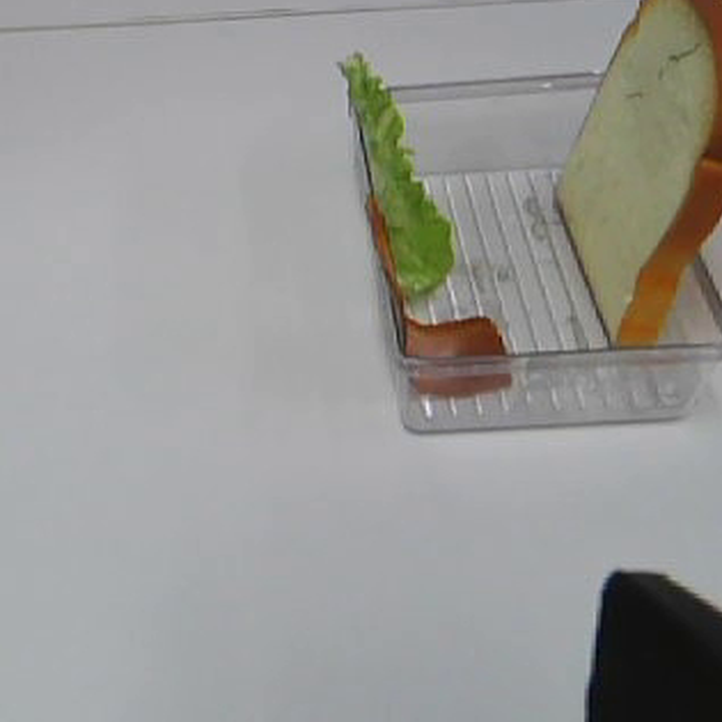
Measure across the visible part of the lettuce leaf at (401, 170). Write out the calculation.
Real size ≈ 10.2 cm
Edges: (377, 76), (433, 287)
Size in pixels = sqrt((433 - 377)^2 + (287 - 76)^2) = 218 px
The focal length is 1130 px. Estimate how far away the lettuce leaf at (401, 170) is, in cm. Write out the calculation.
Distance = focal length * real size / size in pixels = 1130 * 10.2 / 218 = 52.9 cm
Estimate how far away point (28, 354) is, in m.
0.53
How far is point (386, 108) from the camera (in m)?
0.52
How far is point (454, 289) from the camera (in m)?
0.54
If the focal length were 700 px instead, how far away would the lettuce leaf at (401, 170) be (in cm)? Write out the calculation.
Distance = focal length * real size / size in pixels = 700 * 10.2 / 218 = 32.8 cm
